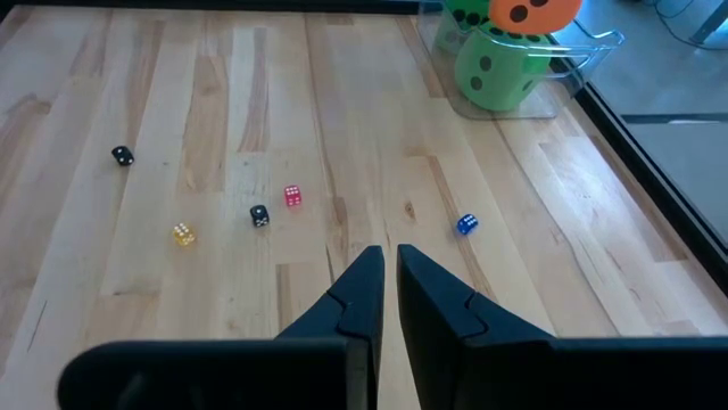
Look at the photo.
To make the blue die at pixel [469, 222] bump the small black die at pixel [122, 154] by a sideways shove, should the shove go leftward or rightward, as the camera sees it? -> leftward
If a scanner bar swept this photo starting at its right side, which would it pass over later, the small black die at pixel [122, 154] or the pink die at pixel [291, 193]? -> the small black die
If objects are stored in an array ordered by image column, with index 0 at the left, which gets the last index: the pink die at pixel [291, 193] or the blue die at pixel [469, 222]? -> the blue die
